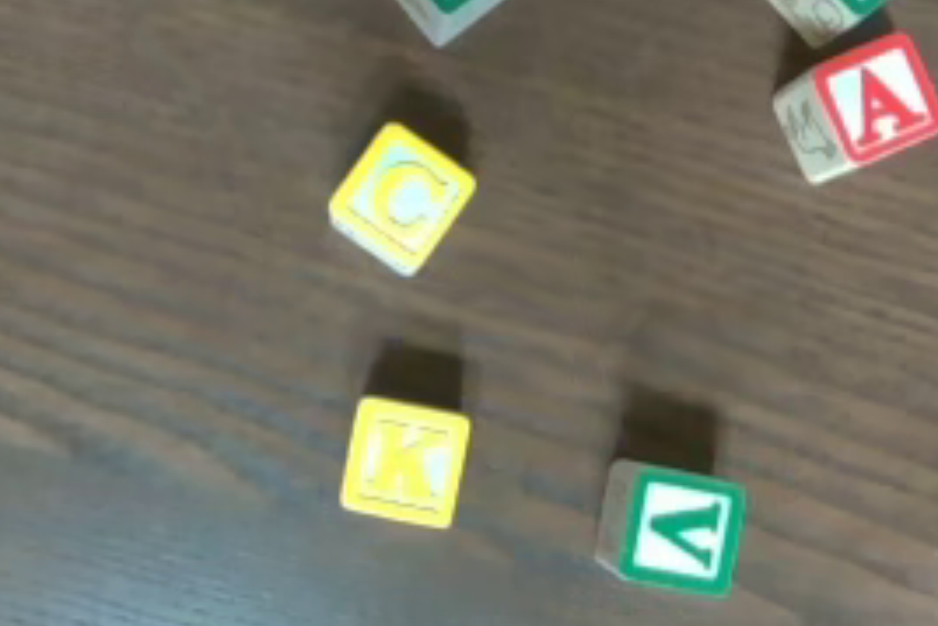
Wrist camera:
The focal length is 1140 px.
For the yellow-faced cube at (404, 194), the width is 3.0cm.
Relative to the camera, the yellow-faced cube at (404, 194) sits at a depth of 30.4cm.
